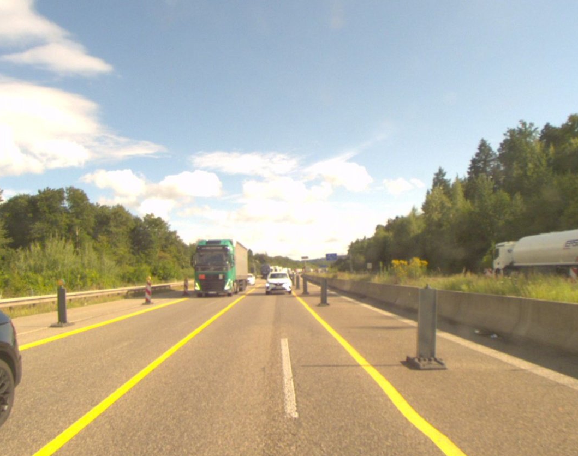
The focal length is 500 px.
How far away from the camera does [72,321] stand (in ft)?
58.0

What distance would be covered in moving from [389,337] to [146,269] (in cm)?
5781

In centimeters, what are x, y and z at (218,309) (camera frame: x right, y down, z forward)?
(-328, 372, 2221)

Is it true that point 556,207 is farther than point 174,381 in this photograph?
Yes

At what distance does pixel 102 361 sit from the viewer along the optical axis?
9.26 meters

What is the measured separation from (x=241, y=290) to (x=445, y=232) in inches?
1992

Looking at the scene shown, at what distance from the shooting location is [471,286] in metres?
15.4

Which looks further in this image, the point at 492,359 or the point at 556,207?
the point at 556,207

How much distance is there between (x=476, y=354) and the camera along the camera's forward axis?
920 centimetres

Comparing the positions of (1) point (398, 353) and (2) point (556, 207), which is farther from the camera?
(2) point (556, 207)

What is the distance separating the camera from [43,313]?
21.2 m

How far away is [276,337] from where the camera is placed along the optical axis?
1218 cm

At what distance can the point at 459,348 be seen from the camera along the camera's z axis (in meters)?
9.90

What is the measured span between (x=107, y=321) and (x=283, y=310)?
6897 millimetres

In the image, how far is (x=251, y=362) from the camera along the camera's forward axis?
8.83m

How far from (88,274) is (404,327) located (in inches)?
1932

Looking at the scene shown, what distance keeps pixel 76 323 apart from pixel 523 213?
5469 cm

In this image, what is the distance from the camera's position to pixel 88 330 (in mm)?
14632

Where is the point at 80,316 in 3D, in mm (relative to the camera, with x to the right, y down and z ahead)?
(-8544, 3633, 19498)

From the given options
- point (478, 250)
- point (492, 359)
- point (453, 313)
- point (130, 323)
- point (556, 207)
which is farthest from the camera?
point (478, 250)

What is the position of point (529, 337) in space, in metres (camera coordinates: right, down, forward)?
(4.67, 2.17, 9.84)

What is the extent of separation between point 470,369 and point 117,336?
912cm

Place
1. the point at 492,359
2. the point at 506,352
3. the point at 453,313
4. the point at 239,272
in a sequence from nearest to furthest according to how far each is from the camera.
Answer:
the point at 492,359 < the point at 506,352 < the point at 453,313 < the point at 239,272
